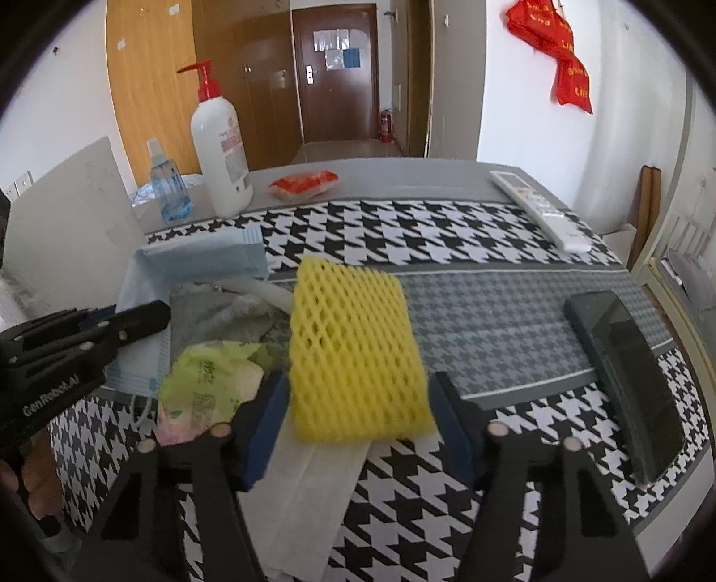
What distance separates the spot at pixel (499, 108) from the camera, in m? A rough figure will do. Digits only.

0.86

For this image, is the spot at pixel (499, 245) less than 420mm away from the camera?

yes

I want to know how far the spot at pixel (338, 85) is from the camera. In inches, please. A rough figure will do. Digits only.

104

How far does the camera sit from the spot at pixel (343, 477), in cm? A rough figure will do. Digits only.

11

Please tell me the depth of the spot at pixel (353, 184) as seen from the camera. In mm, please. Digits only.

328

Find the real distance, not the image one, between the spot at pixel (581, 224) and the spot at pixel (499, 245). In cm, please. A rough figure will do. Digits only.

18

